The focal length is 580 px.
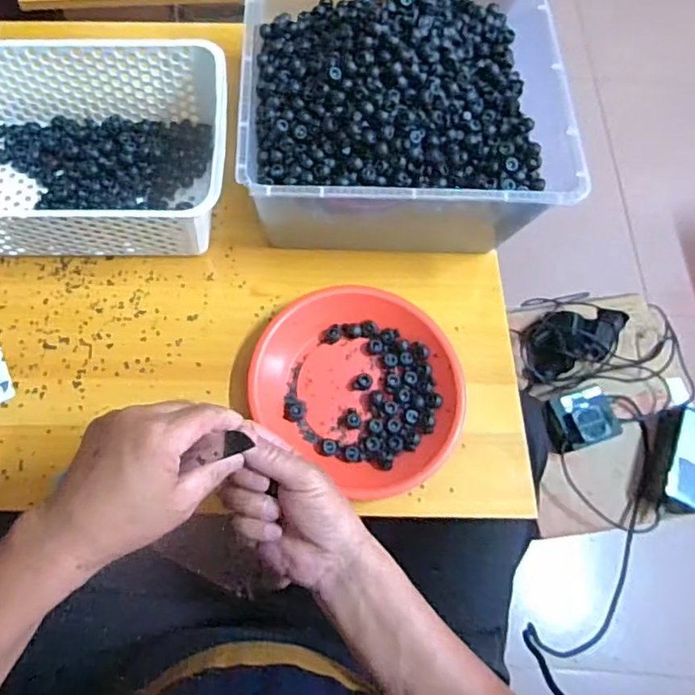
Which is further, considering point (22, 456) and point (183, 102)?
point (183, 102)

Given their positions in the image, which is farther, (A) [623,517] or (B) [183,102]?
(A) [623,517]

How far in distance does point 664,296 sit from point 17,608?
1.215m

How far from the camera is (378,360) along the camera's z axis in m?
0.582

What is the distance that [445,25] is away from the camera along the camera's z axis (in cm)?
57.1

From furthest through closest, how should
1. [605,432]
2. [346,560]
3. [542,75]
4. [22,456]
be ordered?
[605,432] → [542,75] → [22,456] → [346,560]

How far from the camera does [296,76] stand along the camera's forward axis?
1.806ft

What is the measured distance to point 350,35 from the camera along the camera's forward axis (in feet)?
1.753

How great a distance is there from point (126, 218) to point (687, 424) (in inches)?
30.44

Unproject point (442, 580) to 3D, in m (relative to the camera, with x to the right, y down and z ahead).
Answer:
(0.079, 0.208, 0.580)

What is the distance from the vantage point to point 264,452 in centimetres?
42.3

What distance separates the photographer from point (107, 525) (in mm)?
347

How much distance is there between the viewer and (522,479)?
0.574m

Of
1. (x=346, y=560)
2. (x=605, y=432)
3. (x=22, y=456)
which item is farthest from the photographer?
(x=605, y=432)

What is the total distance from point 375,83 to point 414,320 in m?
0.228

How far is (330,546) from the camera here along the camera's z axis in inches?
16.83

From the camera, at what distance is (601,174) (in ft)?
4.356

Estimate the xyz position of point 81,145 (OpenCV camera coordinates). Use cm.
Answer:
(-29.4, -22.3, 58.6)

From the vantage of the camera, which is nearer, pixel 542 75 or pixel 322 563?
pixel 322 563

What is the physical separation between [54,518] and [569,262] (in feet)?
4.161

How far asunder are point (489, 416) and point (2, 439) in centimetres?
45.5

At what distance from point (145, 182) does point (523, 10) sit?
0.438m

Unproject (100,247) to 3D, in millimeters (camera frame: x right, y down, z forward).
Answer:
(-249, -102, 547)
